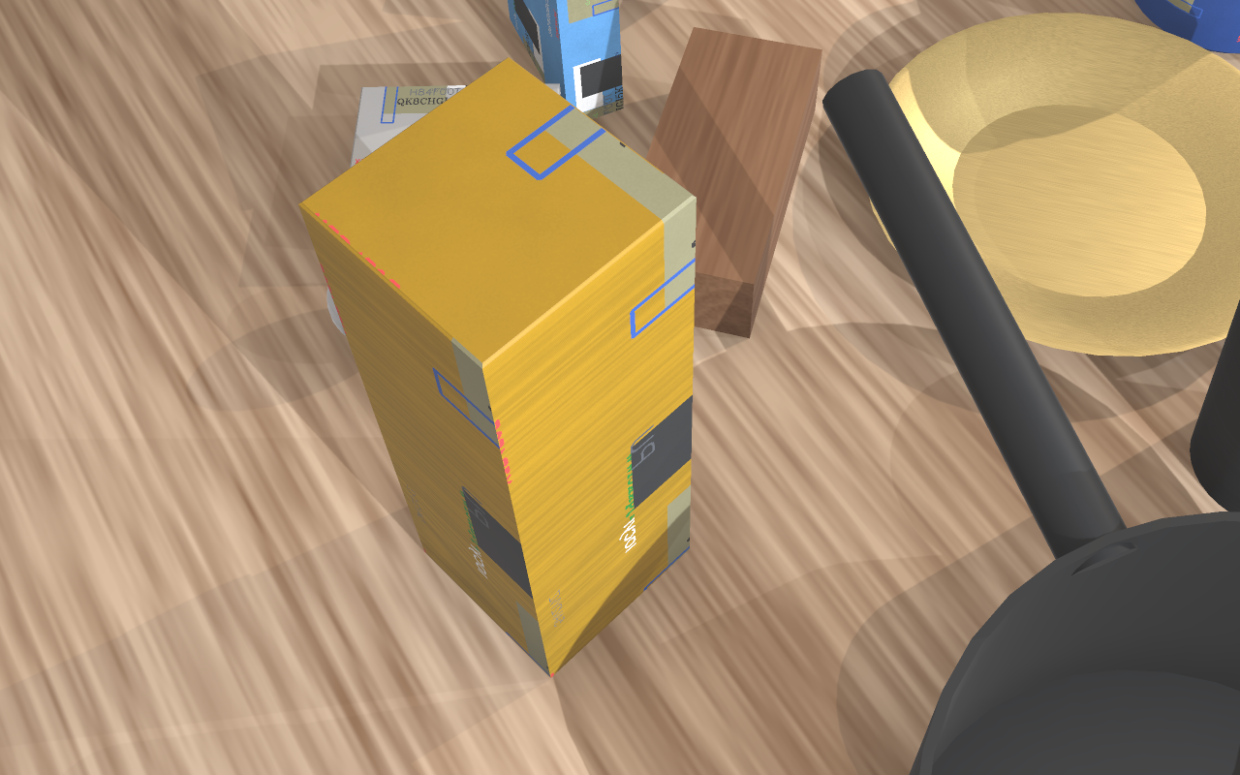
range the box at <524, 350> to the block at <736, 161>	10 in
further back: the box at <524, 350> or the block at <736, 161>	The block
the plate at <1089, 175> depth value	24 in
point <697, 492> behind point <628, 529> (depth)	3 in
